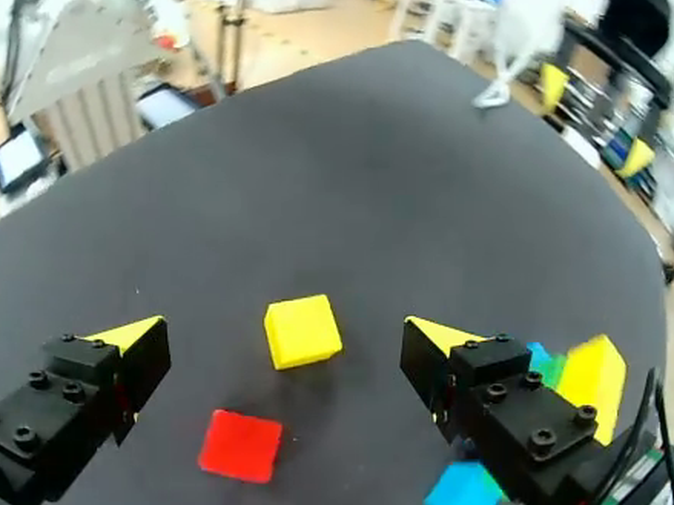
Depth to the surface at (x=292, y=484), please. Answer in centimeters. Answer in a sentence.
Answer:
Along the camera's viewing axis, the surface at (x=292, y=484) is 13.5 centimeters out.
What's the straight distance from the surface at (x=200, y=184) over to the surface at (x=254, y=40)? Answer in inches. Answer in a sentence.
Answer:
The straight-line distance between the surface at (x=200, y=184) and the surface at (x=254, y=40) is 91.1 inches.
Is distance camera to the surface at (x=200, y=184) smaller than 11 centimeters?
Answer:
No.
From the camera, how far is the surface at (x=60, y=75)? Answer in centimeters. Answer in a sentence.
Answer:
From where the picture was taken, the surface at (x=60, y=75) is about 27.7 centimeters away.
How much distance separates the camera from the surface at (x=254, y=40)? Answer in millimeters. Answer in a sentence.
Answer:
The distance from the camera to the surface at (x=254, y=40) is 1930 millimeters.
